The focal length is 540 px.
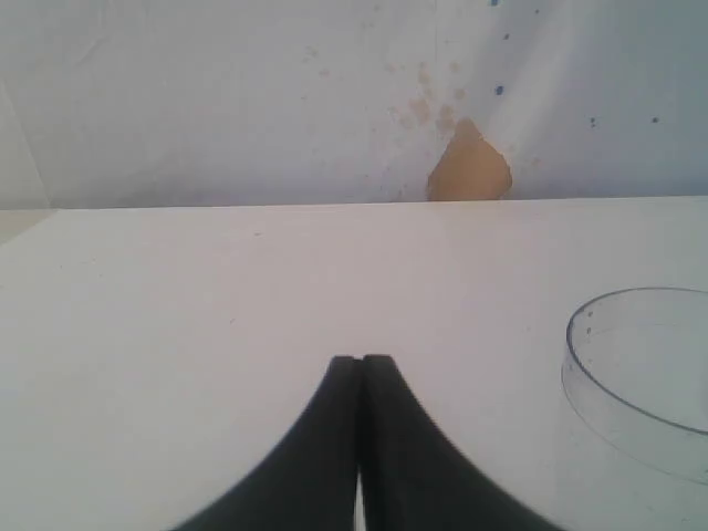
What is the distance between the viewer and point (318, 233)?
1.794 ft

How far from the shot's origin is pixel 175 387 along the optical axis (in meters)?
0.348

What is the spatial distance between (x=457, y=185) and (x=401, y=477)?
57.5 centimetres

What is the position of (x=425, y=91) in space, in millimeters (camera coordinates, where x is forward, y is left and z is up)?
(573, -77, 157)

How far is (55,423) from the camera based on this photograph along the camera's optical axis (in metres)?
0.324

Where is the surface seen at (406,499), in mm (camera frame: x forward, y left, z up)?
(66, -7, -31)

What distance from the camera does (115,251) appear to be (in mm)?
531

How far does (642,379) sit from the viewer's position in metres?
0.322

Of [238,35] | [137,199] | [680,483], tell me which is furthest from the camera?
[137,199]

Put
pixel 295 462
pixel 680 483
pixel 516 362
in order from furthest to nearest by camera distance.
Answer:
1. pixel 516 362
2. pixel 680 483
3. pixel 295 462

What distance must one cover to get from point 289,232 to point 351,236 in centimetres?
6.5

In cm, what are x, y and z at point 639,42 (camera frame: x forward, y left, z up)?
(53.5, -28.0, 19.3)

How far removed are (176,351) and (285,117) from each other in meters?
0.306

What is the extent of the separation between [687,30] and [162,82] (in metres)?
0.528

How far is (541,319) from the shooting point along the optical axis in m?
0.399

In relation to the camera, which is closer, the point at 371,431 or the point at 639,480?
the point at 371,431

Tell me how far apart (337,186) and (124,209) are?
248 millimetres

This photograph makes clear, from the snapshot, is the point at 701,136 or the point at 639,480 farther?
the point at 701,136

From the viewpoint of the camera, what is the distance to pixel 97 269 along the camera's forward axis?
49.8 centimetres

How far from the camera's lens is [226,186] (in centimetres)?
64.5

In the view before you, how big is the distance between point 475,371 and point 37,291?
1.206ft

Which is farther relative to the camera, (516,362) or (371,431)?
(516,362)

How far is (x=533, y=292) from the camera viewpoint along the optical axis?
0.432 m
